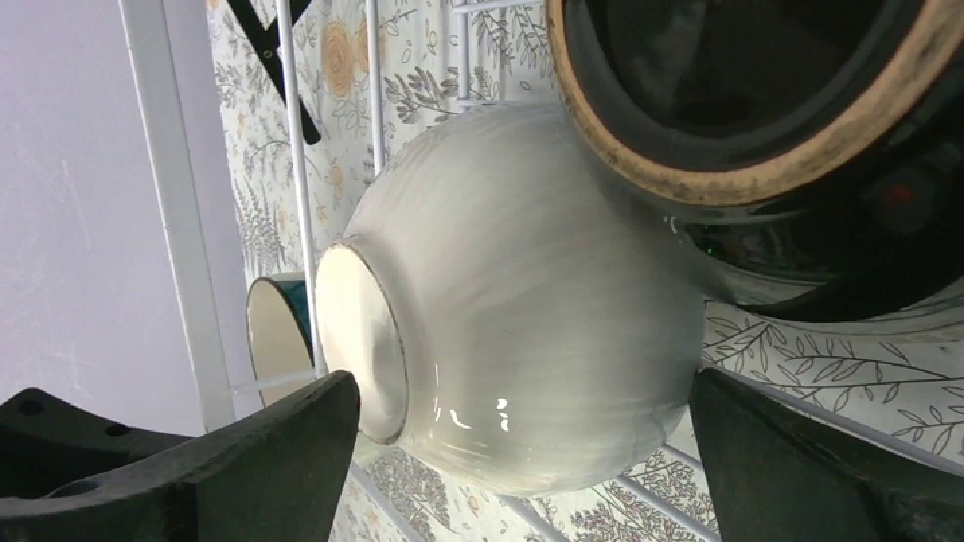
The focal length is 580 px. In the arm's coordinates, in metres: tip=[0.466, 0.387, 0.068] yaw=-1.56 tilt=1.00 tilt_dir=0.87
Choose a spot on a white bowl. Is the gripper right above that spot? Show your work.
White bowl: pixel (511, 326)
Going straight down, the gripper lands at: (524, 380)
Error right in the picture ≈ 0.015 m (as if seen from straight overhead; perspective puts the point's pixel left of the landing spot)
Error up in the picture ≈ 0.022 m
Picture right, in the arm's axes = (cos(yaw), sin(yaw)) = (cos(-1.56), sin(-1.56)) = (0.011, -1.000)
Picture up, in the arm's axes = (-sin(yaw), cos(yaw)) = (1.000, 0.011)
Move = error right * picture right + error up * picture up = 0.015 * (0.011, -1.000) + 0.022 * (1.000, 0.011) = (0.022, -0.015) m
Target = tip + move = (0.466, 0.387) + (0.022, -0.015) = (0.488, 0.372) m
Length of the move = sqrt(0.022^2 + (-0.015)^2) = 0.027 m
Lined up (within 0.02 m)? 0.027 >= 0.02, so no
